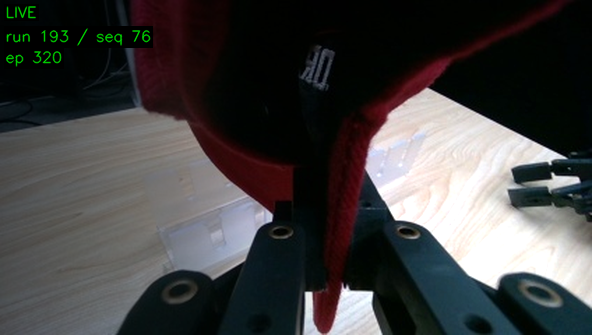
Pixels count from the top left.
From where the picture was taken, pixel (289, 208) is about 9 cm away.
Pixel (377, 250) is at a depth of 8 cm.
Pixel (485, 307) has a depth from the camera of 5 cm.
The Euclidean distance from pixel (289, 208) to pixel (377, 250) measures 3 cm.
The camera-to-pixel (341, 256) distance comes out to 8 cm.
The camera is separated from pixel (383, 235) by 7 cm.
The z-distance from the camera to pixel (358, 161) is 7 cm.
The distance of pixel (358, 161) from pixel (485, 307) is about 4 cm.
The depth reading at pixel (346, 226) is 7 cm.
